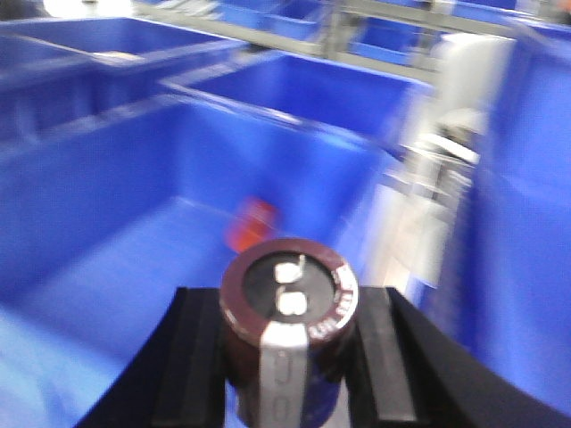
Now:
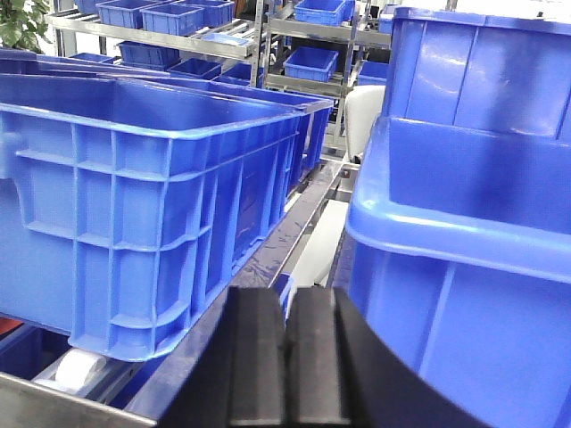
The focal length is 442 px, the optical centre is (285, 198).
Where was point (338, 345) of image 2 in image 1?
on the gripper
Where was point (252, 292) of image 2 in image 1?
on the gripper
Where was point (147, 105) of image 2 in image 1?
[222, 142]
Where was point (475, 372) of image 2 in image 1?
out of view
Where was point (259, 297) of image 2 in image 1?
on the gripper
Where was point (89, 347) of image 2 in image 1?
out of view
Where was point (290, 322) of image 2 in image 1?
on the gripper
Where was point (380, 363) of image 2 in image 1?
on the gripper
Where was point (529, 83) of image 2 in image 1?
out of view
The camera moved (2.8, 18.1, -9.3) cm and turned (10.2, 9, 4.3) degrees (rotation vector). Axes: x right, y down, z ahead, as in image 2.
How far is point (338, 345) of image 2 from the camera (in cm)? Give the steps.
Same point in image 1: it moves with the camera, so can't triangulate
Depth by eye ≈ 8.8 cm
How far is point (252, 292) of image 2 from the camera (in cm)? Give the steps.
Same point in image 1: it moves with the camera, so can't triangulate
Depth by eye ≈ 10.7 cm
